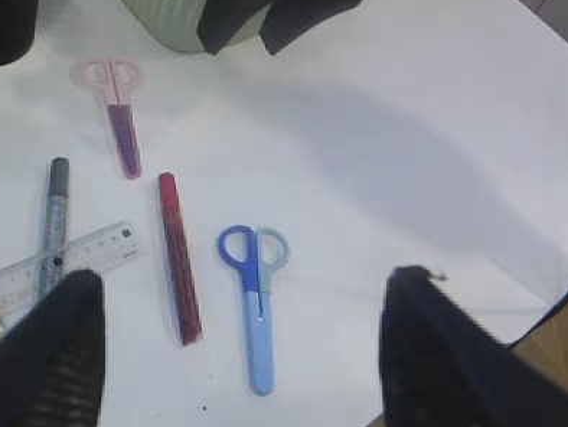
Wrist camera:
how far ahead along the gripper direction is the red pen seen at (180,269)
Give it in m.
0.31 m
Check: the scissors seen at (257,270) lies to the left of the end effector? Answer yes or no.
no
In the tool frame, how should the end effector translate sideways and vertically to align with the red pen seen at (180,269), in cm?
4 cm left and 19 cm down
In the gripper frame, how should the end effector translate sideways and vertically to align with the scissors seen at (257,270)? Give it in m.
0.01 m right and 0.20 m down
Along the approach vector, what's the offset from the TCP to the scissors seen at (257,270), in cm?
33 cm
